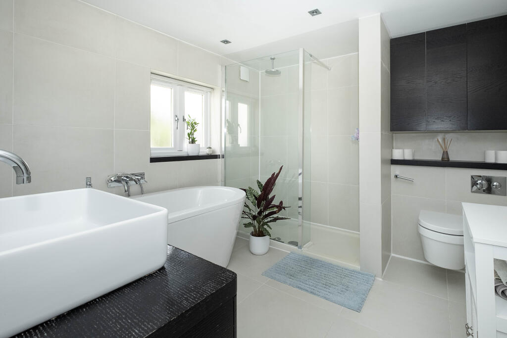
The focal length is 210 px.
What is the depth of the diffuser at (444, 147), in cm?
198.2
